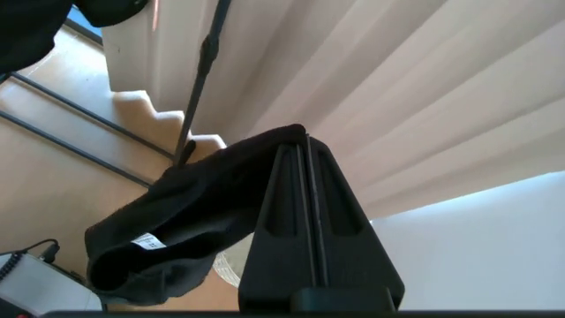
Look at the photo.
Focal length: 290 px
Seen from the camera, pixel (415, 57) lies at a depth of 69cm.
Between pixel (464, 62) and pixel (147, 95), the one that lies farther from the camera is pixel (147, 95).
Pixel (415, 57) lies at a distance from pixel (464, 62) of about 11cm.
The distance from the camera to pixel (470, 34) is 60cm.
From the look of it, pixel (54, 113) is 116cm from the camera.
The real-world distance between pixel (470, 34) and pixel (315, 66) is approximately 38cm.
